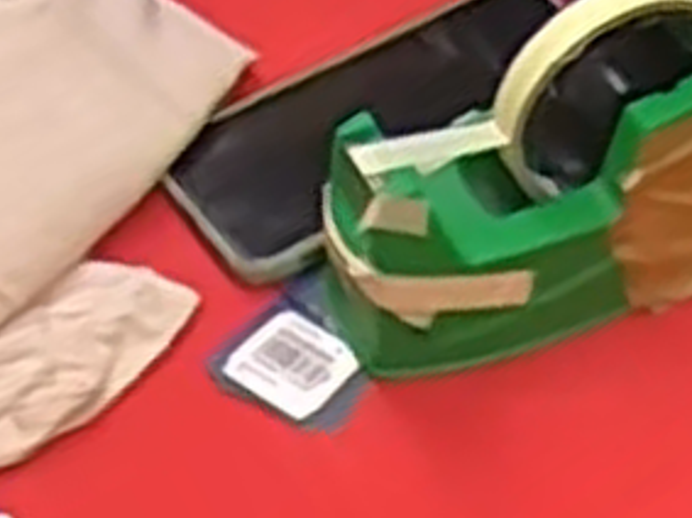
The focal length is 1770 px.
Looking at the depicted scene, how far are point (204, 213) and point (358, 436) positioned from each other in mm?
111

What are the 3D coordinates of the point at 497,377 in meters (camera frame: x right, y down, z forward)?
(0.048, 0.038, 0.564)

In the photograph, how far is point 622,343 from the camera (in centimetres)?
56.6

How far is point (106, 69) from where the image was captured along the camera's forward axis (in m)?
0.639

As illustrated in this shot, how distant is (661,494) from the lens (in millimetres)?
544

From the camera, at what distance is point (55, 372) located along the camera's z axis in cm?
56.8

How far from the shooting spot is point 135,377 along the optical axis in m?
0.579

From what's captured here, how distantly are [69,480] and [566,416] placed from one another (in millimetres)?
155

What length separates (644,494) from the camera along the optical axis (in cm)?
54.6

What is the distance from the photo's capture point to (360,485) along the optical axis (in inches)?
21.97

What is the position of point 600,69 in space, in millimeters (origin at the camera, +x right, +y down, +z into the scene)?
(81, -60, 558)

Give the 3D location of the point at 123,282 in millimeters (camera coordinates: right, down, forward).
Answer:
(-72, 8, 593)

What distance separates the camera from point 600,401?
1.829 ft

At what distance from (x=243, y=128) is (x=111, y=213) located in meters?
0.062

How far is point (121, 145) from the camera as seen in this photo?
62.3cm
